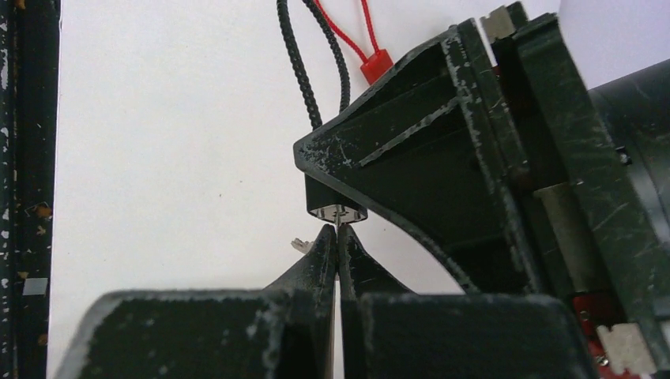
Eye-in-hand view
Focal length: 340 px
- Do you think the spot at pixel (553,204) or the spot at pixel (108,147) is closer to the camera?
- the spot at pixel (553,204)
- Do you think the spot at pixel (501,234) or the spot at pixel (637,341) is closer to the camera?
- the spot at pixel (637,341)
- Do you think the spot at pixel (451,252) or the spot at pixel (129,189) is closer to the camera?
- the spot at pixel (451,252)
